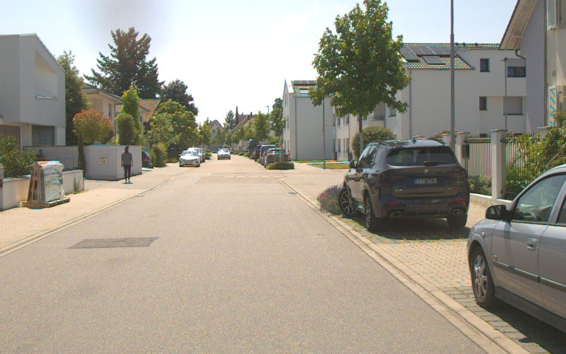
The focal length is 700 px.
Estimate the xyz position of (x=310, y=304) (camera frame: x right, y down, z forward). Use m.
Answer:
(0.28, 1.25, 7.30)

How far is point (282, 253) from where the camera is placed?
10805 mm

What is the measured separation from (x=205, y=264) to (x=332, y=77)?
9857mm

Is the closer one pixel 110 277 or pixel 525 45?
pixel 110 277

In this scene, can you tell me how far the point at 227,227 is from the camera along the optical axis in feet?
47.4

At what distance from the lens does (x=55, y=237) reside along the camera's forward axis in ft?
43.5

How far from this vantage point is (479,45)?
6198 centimetres

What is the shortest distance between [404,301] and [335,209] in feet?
33.0

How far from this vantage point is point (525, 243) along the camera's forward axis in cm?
597

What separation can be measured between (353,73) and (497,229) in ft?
39.0

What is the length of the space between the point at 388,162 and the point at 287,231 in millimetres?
2373

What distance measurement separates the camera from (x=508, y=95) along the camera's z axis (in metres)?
56.8

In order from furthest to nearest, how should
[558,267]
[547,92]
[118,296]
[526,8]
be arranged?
[526,8] > [547,92] > [118,296] > [558,267]

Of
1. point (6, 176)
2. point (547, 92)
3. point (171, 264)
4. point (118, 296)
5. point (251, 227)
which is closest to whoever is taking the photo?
point (118, 296)

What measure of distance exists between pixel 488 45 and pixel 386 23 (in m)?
46.8

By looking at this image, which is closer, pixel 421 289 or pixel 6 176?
pixel 421 289

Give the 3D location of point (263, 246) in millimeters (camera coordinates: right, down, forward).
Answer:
(-330, 1086, 11589)

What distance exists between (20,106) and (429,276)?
2865cm

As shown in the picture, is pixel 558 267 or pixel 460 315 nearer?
pixel 558 267

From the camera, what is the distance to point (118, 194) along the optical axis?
26.7 meters

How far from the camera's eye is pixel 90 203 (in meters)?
22.3

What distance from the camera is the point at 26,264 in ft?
32.7

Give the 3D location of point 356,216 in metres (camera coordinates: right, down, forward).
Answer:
(1.69, 0.87, 16.40)
